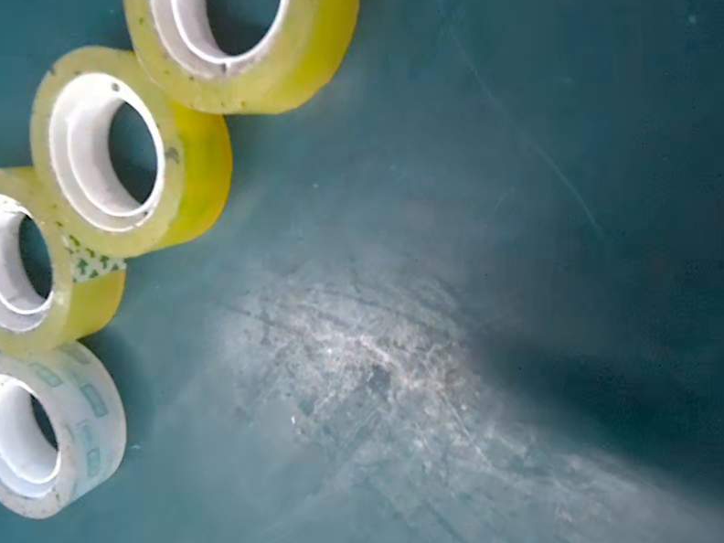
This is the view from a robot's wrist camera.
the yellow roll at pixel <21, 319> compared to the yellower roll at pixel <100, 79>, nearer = the yellower roll
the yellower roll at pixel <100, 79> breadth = 5.1 centimeters
